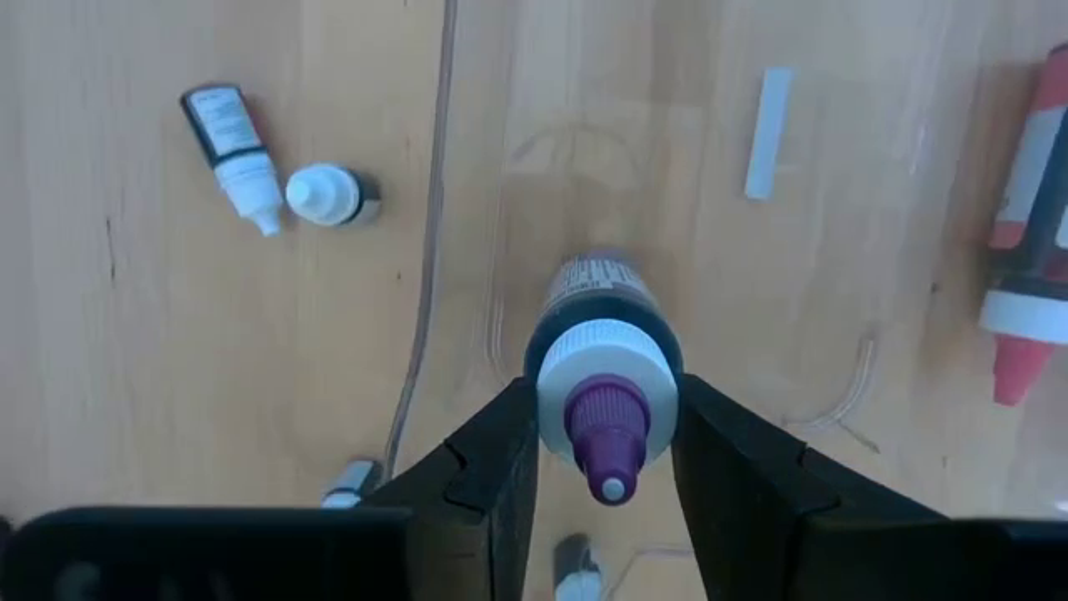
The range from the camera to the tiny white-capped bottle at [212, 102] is 7 inches.
